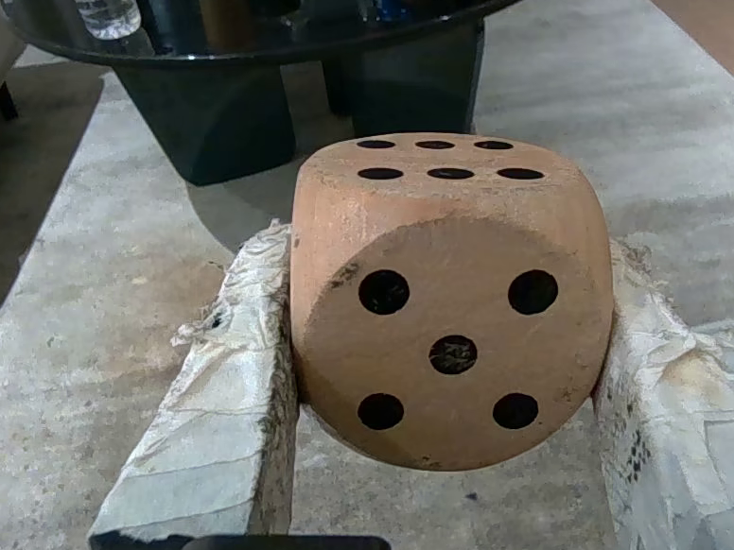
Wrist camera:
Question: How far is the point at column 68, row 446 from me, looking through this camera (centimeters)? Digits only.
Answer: 88.6

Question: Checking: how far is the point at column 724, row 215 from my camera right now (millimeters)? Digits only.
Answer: 1064

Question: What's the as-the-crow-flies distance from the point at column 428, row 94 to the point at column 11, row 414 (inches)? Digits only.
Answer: 33.0

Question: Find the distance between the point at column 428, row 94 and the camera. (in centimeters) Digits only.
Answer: 103.9

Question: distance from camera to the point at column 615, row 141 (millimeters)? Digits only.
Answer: 1257

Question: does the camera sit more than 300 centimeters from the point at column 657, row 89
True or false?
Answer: False.

